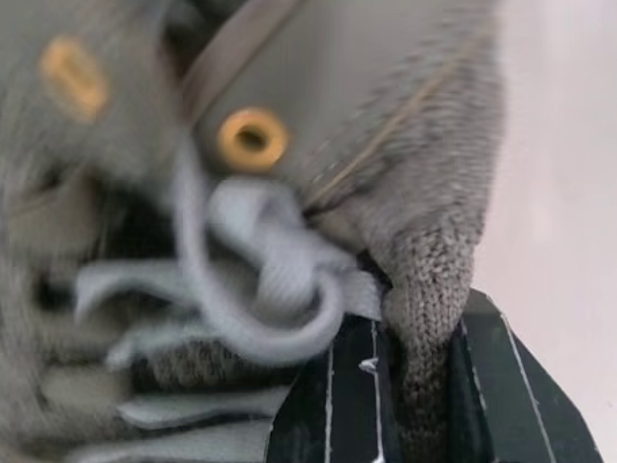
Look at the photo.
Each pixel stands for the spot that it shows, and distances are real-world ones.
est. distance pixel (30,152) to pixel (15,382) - 0.043 meters
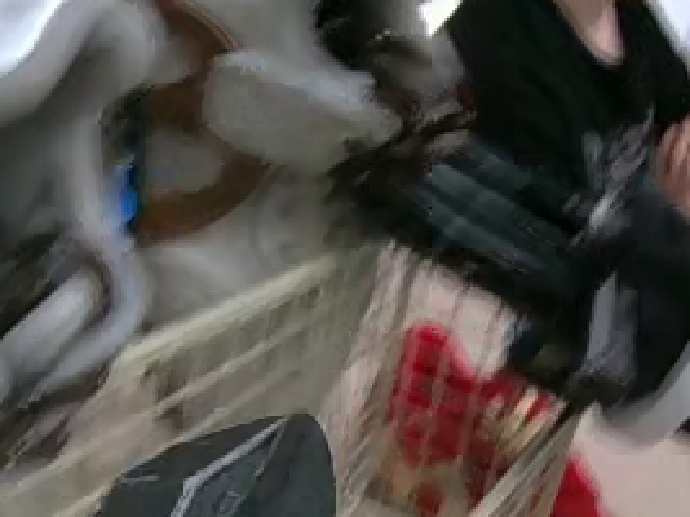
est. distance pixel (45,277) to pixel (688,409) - 0.174 meters
